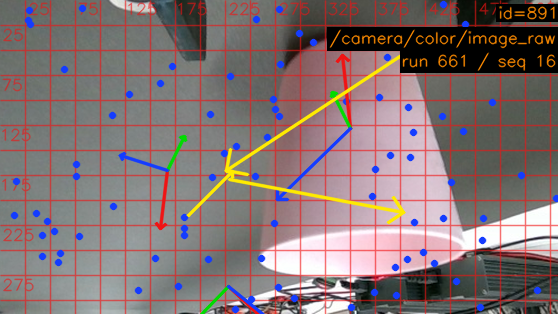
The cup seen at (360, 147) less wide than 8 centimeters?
Yes
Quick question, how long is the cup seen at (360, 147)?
Approximately 9.9 centimeters
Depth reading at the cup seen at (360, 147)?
Approximately 13.7 centimeters
